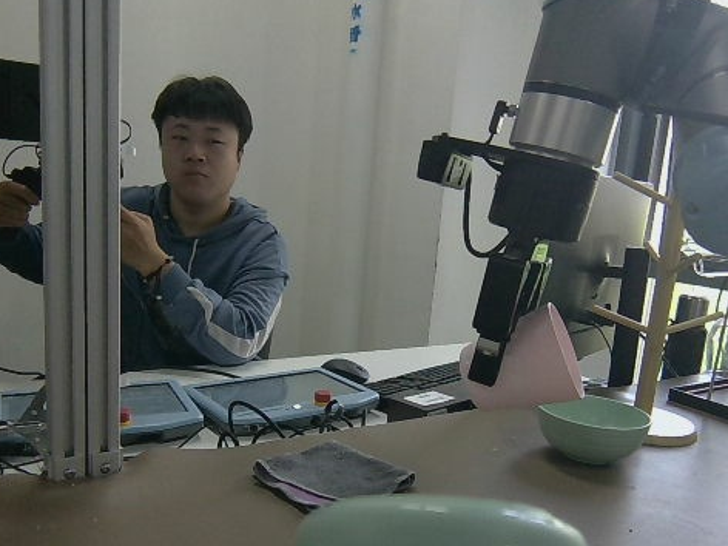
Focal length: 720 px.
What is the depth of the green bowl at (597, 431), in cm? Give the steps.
Physical size ≈ 12.0 cm
Opposite edges: (538, 418), (644, 440)
Apparent size = √((644 − 538)² + (440 − 418)²) = 108 px
Distance = focal length × physical size / apparent size = 720 × 12.0 / 108 = 80.0 cm
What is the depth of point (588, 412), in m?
0.92
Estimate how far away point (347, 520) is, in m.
0.10
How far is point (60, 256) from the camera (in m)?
0.64
